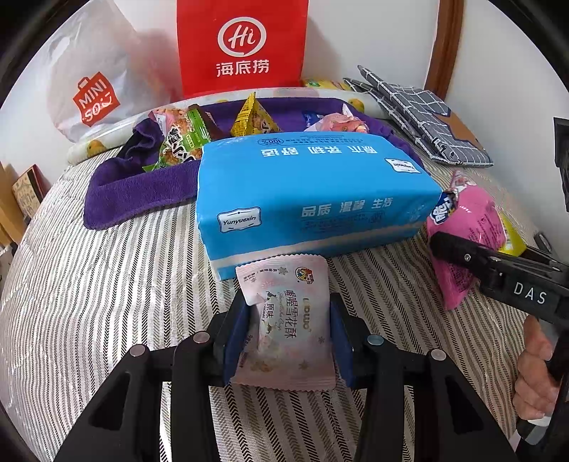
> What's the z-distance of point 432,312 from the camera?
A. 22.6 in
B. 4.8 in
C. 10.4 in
B
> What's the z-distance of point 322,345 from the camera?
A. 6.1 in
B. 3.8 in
B
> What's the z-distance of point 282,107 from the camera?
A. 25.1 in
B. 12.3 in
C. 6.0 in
B
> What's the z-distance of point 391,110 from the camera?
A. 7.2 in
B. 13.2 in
B
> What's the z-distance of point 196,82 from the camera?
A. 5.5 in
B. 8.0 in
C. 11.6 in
C
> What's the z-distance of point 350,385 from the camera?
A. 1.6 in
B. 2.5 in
B
